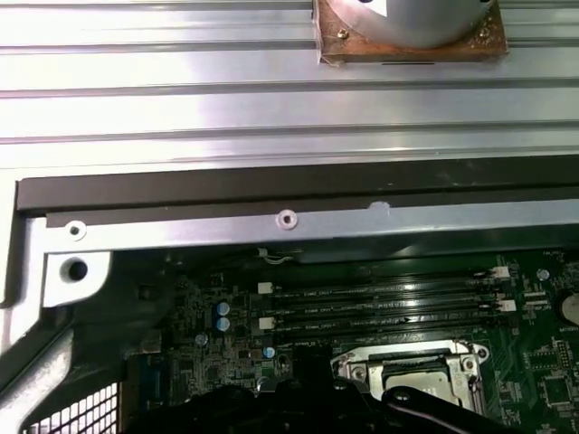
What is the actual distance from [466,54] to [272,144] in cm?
17.9

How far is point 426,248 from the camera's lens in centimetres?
21.4

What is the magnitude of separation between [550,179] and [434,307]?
0.518 feet

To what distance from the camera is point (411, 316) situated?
0.755 ft

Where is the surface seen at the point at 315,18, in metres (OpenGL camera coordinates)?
(0.023, 0.172, -0.300)

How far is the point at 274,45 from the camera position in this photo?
0.967ft

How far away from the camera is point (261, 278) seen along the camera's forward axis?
0.762ft

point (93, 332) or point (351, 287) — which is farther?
point (351, 287)

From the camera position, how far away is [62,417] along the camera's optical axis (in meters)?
0.132

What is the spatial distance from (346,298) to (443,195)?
151mm

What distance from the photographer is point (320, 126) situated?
0.905 feet

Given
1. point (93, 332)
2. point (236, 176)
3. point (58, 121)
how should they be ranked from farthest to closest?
point (58, 121) > point (93, 332) > point (236, 176)

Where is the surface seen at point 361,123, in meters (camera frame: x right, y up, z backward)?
(0.057, 0.077, -0.279)

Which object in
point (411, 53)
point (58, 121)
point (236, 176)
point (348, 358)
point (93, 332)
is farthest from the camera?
point (411, 53)

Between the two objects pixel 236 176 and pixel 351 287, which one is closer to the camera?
pixel 236 176

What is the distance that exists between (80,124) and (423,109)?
0.264 m

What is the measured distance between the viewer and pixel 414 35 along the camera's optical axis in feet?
0.923

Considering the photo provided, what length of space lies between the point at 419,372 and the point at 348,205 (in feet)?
0.566

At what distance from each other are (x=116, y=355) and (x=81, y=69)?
0.235 metres

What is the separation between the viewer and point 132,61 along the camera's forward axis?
0.280 m

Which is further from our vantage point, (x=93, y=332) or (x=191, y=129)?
(x=191, y=129)

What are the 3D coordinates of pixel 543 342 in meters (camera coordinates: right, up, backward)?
(0.167, -0.079, -0.232)

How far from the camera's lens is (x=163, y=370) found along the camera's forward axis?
0.215 m
